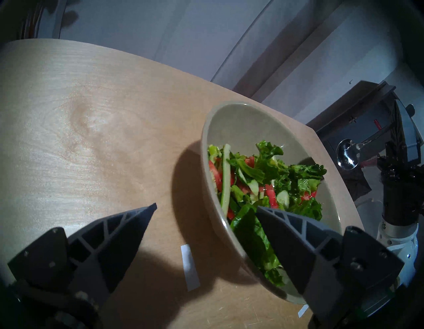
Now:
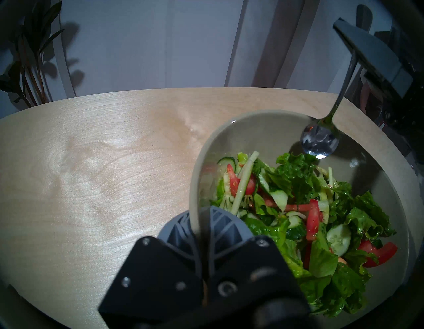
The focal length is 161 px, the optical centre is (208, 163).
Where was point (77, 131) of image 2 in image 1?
[103, 89]
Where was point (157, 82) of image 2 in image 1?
[147, 50]
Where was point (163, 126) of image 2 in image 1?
[192, 115]
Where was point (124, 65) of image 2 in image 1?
[120, 21]
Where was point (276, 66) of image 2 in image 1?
[260, 81]
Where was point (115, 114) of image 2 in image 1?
[145, 84]
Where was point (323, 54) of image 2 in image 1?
[304, 85]
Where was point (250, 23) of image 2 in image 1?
[255, 33]
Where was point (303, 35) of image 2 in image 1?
[295, 63]
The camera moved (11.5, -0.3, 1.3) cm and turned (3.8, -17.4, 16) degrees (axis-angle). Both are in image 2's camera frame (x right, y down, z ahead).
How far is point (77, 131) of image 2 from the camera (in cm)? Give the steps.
In image 1: (103, 89)
Lens distortion: too large to triangulate
Depth ~ 23.6 cm
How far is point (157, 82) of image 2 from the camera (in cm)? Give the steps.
In image 1: (147, 50)
Lens distortion: too large to triangulate
Depth ~ 139.3 cm
